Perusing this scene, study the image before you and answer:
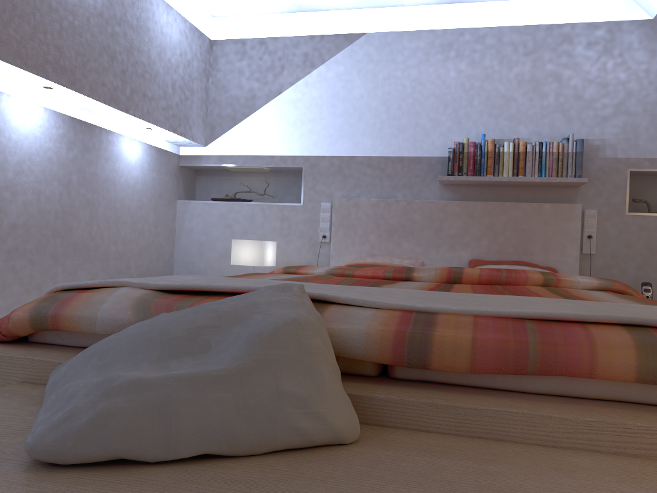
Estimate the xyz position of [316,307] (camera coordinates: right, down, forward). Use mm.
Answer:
(-26, 133, 1236)

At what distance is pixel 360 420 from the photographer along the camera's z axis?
1.02 m

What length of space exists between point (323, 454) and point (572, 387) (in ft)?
1.64

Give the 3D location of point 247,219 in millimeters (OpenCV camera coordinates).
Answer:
(-616, -207, 4318)

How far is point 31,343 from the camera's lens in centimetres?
134

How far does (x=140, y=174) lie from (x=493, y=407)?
3465 millimetres

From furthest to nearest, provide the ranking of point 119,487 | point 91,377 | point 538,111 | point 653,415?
point 538,111, point 653,415, point 91,377, point 119,487

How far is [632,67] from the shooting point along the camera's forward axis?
369cm

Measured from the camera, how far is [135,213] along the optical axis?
12.9 ft

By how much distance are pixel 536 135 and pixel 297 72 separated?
1768 millimetres

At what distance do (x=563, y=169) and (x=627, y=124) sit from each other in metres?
0.55

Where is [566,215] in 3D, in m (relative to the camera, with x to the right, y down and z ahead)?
(1.54, -0.20, 3.68)

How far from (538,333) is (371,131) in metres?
3.17

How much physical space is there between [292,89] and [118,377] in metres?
3.68

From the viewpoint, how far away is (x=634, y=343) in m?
1.03

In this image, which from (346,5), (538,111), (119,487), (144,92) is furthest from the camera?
(346,5)

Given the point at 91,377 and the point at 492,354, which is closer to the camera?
the point at 91,377

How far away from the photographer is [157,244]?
4.21 metres

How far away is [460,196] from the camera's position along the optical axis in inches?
155

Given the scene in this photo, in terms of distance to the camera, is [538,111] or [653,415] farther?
[538,111]

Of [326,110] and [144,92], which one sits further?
[326,110]

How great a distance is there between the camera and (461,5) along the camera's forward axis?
396cm

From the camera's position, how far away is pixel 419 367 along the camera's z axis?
3.54ft
